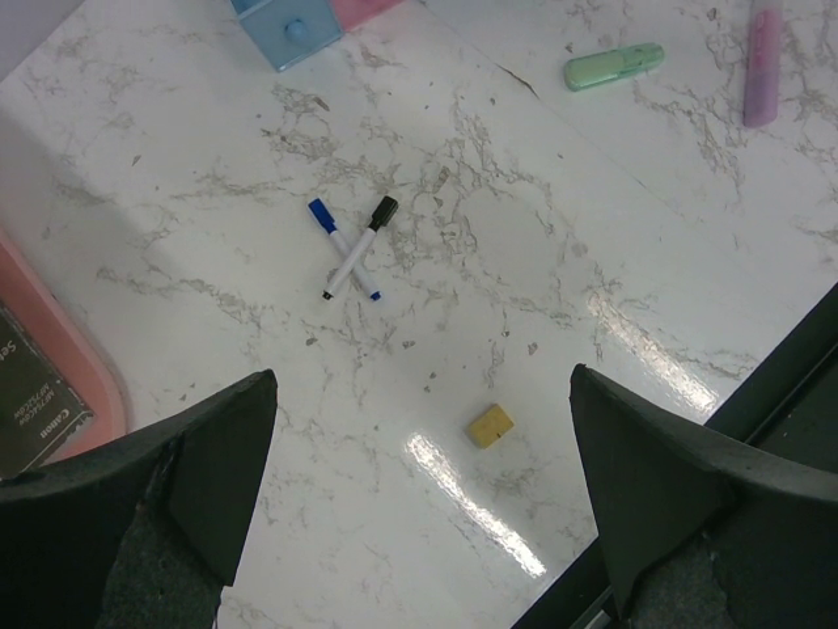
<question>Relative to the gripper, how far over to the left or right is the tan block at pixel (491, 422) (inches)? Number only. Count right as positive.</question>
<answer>2.1</answer>
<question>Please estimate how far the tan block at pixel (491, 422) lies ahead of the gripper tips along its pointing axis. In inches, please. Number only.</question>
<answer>4.6</answer>
